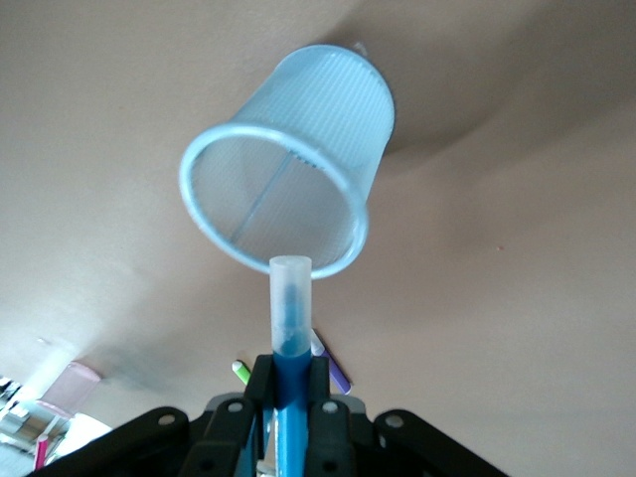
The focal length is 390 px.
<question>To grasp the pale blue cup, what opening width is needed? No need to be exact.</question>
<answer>about 0.08 m</answer>
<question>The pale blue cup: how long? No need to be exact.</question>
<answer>about 0.12 m</answer>
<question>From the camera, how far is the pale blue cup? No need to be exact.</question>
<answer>about 0.24 m</answer>
